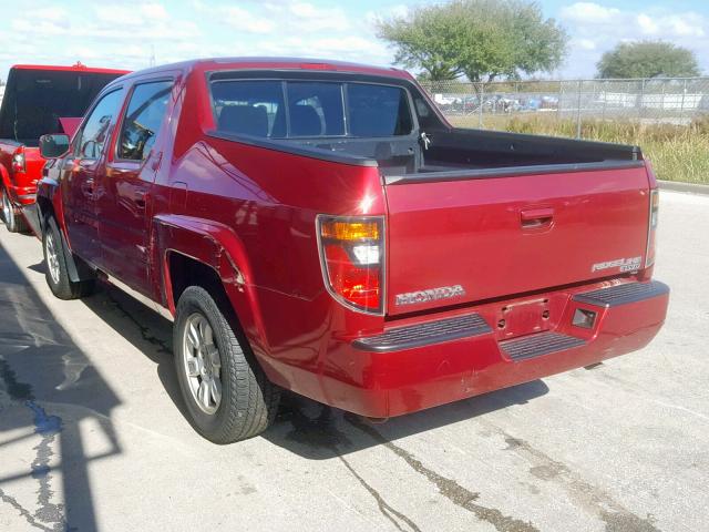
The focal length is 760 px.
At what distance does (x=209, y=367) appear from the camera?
12.9 ft

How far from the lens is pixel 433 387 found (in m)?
3.11

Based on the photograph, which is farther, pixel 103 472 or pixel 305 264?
pixel 103 472

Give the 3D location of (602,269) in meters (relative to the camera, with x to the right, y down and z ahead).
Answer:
(1.22, 0.02, 3.72)

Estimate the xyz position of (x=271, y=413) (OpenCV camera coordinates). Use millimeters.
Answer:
(-411, 737, 3773)

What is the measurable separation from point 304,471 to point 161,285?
4.50ft

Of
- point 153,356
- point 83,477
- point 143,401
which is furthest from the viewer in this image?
point 153,356

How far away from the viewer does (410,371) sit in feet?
9.87

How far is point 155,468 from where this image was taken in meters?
3.67

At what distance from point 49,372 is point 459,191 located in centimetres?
319

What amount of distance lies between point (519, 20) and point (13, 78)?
54.7 metres

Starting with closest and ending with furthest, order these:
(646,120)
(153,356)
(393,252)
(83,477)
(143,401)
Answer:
(393,252) → (83,477) → (143,401) → (153,356) → (646,120)

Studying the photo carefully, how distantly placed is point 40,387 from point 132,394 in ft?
2.05

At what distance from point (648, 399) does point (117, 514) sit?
300 centimetres

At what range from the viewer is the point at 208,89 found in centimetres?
414

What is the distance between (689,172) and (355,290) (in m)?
13.7

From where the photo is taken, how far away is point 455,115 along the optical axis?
26312 millimetres

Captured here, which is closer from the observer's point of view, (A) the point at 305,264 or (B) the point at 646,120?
(A) the point at 305,264

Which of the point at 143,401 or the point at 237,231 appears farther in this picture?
the point at 143,401

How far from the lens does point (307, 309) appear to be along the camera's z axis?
309cm

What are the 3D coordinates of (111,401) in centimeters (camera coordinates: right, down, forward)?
(-144, 80, 447)

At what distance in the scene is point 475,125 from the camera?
24922mm

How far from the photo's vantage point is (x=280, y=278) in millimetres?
3182
